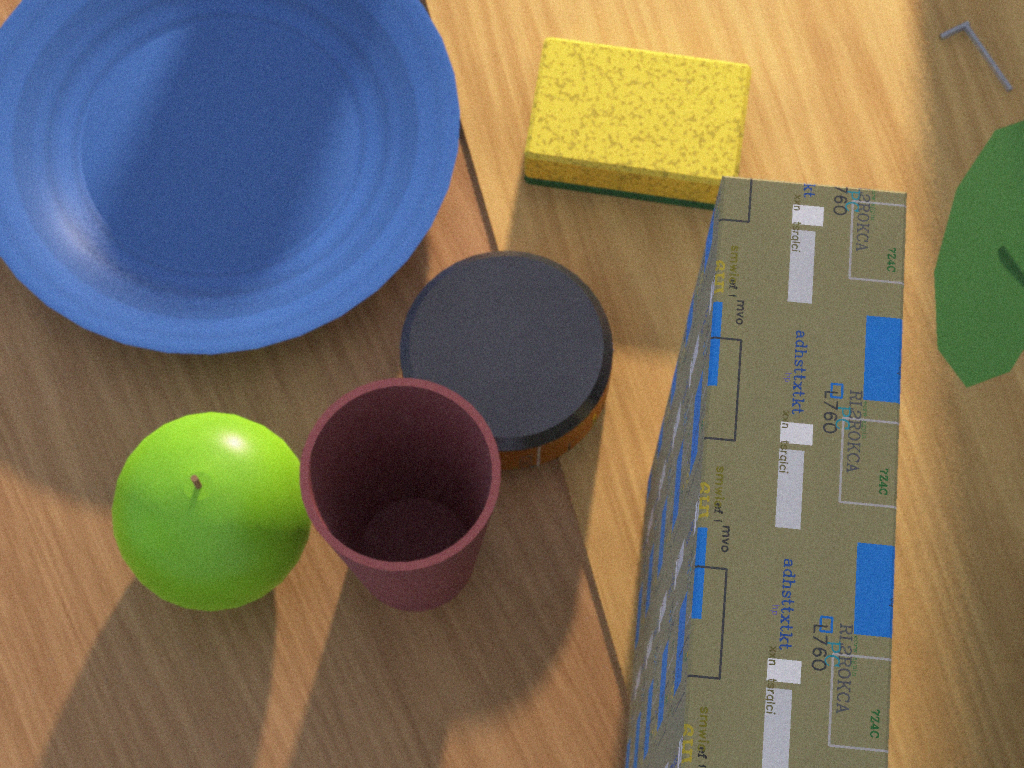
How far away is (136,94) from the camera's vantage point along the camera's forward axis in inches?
32.08

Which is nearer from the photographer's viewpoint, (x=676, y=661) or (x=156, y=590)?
(x=676, y=661)

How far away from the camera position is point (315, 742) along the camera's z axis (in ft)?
2.381

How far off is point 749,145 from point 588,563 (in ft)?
0.650

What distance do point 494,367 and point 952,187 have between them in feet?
0.722

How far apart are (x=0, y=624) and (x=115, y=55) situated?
0.831 ft

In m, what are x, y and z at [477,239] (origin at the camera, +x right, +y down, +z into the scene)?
(-0.015, -0.062, 0.796)

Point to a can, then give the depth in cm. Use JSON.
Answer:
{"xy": [514, 350], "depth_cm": 73.9}

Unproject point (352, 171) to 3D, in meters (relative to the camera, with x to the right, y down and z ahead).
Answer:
(-0.068, -0.091, 0.802)

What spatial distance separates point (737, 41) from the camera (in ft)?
2.707

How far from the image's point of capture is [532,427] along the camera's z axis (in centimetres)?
72.9

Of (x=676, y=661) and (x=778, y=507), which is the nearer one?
(x=778, y=507)

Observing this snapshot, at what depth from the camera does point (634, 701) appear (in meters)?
0.694

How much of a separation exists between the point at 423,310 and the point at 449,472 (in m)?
0.070

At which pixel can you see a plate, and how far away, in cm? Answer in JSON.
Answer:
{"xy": [219, 161], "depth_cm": 80.4}

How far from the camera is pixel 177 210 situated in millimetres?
796

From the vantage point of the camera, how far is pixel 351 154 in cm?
80.5

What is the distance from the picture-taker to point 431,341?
741mm

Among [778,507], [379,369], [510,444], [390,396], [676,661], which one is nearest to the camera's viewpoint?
[778,507]
